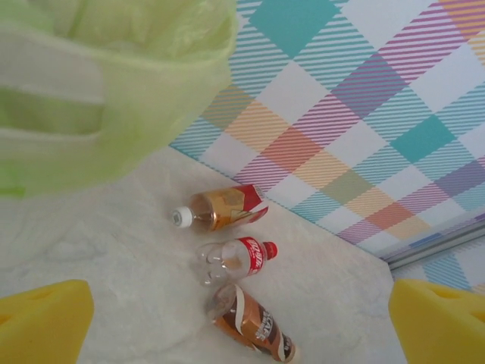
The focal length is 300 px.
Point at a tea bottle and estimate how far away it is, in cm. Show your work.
Location: (220, 208)
Endpoints: (214, 189), (223, 228)
Size in the image = √((223 - 214)² + (228 - 189)²) = 40 px
True size ≈ 6.2 cm
Distance = focal length × true size / size in the image = 300 × 6.2 / 40 = 46.5 cm
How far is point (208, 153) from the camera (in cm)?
58.7
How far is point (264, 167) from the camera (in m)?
0.615
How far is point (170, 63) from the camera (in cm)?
13.4
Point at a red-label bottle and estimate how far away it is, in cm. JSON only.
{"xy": [239, 260], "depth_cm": 44.1}
